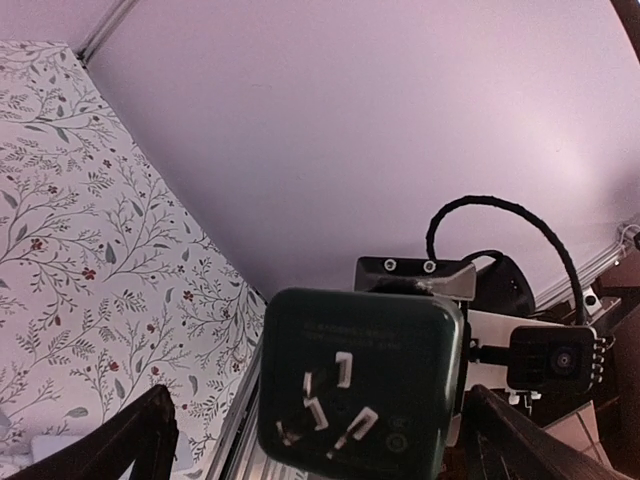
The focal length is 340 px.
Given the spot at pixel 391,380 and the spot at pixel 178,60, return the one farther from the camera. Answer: The spot at pixel 178,60
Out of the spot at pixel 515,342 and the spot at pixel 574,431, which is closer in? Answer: The spot at pixel 515,342
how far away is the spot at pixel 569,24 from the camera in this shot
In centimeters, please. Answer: Approximately 42.8 cm
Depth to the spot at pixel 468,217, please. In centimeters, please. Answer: Approximately 60.2 cm
